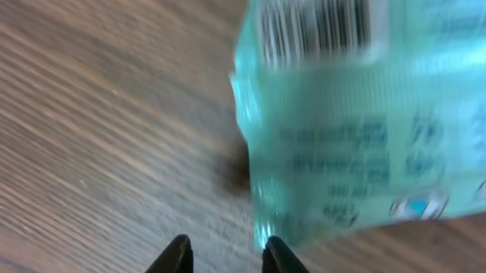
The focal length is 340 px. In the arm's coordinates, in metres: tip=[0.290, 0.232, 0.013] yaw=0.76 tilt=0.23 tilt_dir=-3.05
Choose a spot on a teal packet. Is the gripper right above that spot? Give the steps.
Teal packet: pixel (397, 78)
Where the gripper would land: (237, 215)
Gap right in the image ~ 0.039 m
Gap up in the image ~ 0.050 m
Image right, in the arm's axes = (cos(yaw), sin(yaw)) = (cos(0.76), sin(0.76)) = (0.725, 0.689)
Image up, in the arm's axes = (-sin(yaw), cos(yaw)) = (-0.689, 0.725)
Move = gap right * image right + gap up * image up = 0.039 * (0.725, 0.689) + 0.050 * (-0.689, 0.725) = (-0.006, 0.063) m
Target = tip + move = (0.290, 0.232) + (-0.006, 0.063) = (0.284, 0.295) m
Distance to move = sqrt((-0.006)**2 + 0.063**2) = 0.063 m
Lined up (within 0.02 m)? 0.063 >= 0.02, so no
